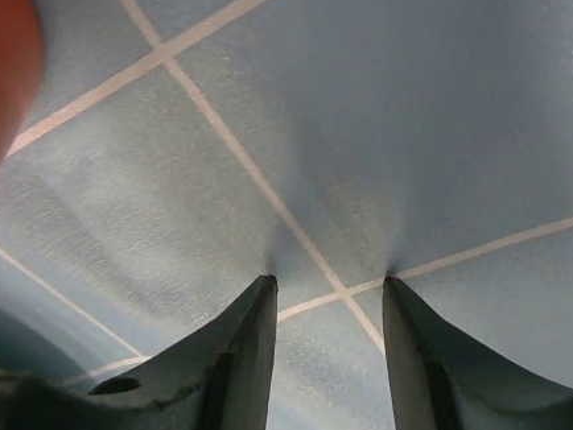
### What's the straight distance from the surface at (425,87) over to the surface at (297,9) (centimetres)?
Somewhere around 3.2 centimetres.

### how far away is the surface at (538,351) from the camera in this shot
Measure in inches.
Close to 6.1 inches.

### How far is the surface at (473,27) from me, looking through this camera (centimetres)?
Around 10.2 centimetres.

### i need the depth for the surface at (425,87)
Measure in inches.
That's 4.4 inches.

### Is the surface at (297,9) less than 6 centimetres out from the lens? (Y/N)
N

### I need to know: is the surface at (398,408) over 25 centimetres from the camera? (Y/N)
N

